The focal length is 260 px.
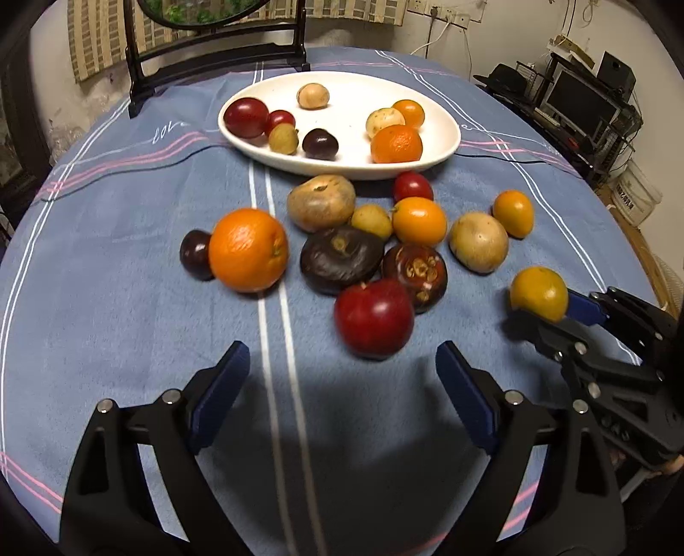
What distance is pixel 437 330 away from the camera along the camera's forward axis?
0.470ft

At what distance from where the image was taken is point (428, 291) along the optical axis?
0.455 ft

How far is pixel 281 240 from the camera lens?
0.451 feet

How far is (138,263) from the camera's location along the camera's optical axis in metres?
0.149

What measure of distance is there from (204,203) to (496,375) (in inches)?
9.43

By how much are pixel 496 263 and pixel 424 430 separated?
0.381 ft

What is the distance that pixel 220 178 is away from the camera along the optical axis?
0.646ft

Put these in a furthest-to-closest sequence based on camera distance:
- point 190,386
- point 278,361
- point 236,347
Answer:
point 278,361
point 236,347
point 190,386

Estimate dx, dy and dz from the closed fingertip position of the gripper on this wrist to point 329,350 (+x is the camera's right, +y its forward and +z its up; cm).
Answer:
(-0.6, 0.4, -0.7)

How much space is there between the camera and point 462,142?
27.3 centimetres

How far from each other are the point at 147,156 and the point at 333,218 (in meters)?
0.244

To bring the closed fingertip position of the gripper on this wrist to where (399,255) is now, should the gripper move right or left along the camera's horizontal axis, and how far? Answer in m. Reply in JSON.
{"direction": "right", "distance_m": 0.032}

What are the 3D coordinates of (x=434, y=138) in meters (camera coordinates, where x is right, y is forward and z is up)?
(0.103, 0.251, 0.147)

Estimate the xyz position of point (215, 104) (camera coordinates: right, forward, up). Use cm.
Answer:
(-17.9, 28.5, 23.6)

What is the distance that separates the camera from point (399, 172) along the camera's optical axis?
18.3cm

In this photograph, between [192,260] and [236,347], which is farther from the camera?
[192,260]

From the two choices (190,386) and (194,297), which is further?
(194,297)

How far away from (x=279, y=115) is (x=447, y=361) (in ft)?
0.782

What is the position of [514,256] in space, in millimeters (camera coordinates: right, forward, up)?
(142, 183, 12)

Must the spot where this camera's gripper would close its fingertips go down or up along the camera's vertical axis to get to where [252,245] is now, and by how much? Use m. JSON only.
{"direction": "up", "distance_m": 0.047}

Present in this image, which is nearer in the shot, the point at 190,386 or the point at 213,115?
the point at 190,386

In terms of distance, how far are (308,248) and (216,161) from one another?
0.460 ft

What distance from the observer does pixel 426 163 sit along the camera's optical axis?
7.17 inches

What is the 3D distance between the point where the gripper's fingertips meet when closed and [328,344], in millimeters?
10

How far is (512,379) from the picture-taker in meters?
0.127

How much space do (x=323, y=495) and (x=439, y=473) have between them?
5.9 cm

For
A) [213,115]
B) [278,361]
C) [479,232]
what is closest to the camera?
[278,361]
